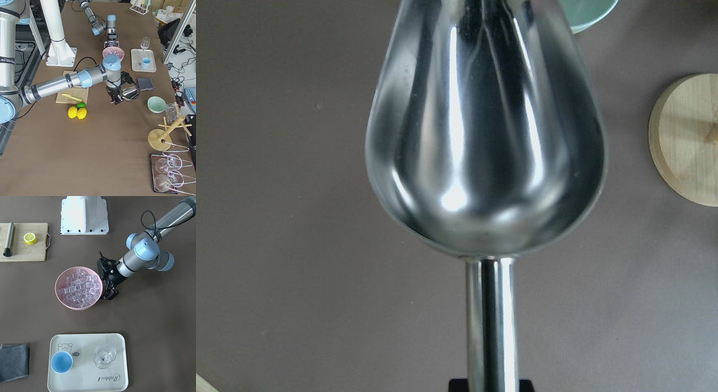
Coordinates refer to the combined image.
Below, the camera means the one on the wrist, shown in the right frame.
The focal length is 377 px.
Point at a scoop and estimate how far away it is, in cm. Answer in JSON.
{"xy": [486, 123], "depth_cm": 14.2}
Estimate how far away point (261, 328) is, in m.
0.364
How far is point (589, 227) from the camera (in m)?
0.404
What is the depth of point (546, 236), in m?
0.144
